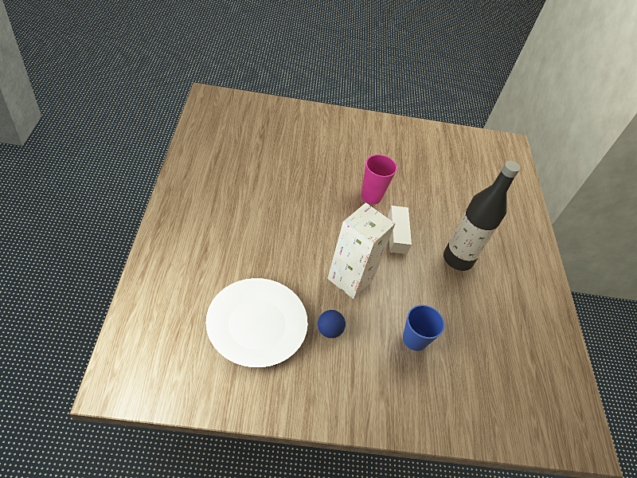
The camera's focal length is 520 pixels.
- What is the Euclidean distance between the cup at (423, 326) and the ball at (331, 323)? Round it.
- 20 cm
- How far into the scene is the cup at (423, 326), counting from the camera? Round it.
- 110 cm
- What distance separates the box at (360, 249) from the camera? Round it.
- 102 cm
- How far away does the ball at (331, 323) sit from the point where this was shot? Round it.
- 103 cm
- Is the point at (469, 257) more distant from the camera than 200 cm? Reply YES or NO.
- NO
